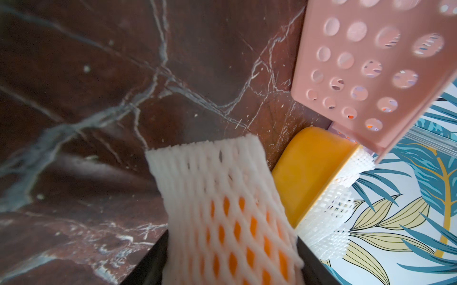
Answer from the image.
From the end effector fingertips to the yellow bowl at (309, 167) it is 134mm.
